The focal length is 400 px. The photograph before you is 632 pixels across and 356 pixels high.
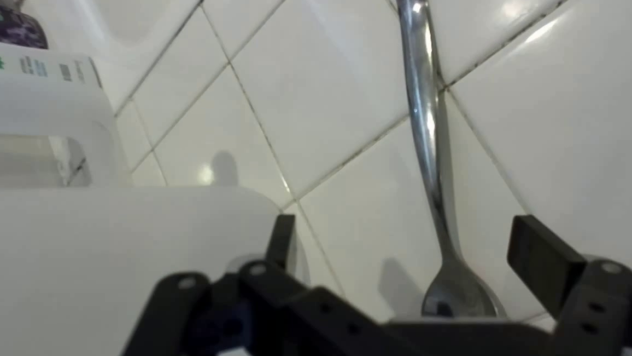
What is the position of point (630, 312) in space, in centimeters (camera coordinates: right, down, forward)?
(7.1, 3.0, 8.8)

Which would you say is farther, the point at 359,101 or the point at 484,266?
the point at 359,101

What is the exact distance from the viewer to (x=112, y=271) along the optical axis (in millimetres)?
179

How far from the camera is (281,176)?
0.258 metres

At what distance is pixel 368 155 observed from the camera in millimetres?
221

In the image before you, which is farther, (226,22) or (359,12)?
(226,22)

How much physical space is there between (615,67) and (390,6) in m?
0.107

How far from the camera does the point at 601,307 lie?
0.089 meters

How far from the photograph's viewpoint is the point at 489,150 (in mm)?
183

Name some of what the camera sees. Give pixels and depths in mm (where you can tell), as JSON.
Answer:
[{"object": "white container", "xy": [38, 104], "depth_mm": 200}, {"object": "barcode-like block", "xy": [65, 72]}]

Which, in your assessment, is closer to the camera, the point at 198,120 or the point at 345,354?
the point at 345,354

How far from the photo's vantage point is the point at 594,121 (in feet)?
0.523

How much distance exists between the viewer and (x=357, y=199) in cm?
22.5

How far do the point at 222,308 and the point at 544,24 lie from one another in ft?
0.556

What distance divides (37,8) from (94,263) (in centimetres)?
42.6

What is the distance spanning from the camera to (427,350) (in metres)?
0.080

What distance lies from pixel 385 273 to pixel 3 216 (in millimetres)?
172

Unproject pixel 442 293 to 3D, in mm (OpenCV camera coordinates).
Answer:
(58, 53, 182)
